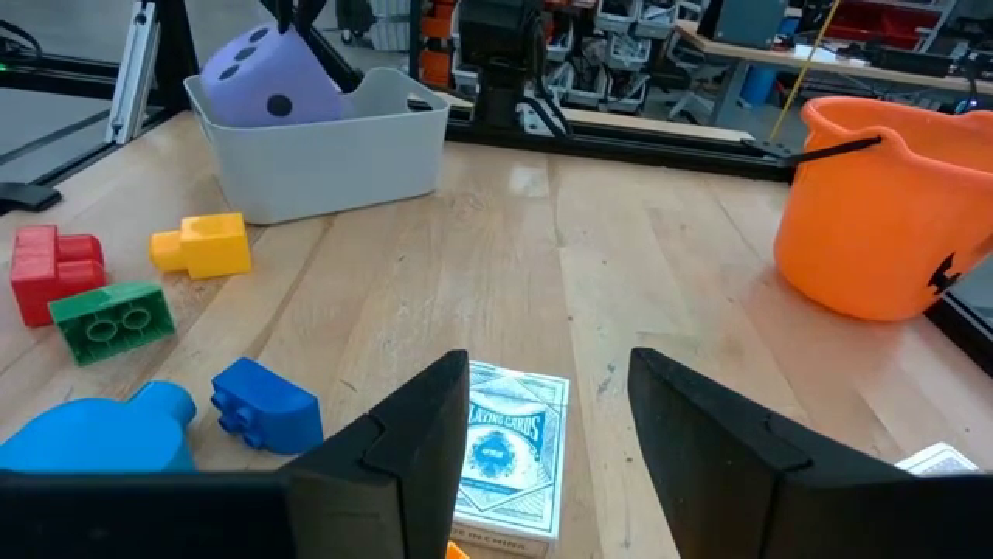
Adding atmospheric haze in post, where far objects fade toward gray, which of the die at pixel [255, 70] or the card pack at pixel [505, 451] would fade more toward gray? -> the die
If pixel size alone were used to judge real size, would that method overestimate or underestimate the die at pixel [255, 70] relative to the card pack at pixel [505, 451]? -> underestimate
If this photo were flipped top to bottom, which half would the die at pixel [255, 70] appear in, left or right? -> left
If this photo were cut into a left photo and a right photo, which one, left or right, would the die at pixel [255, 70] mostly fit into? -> left
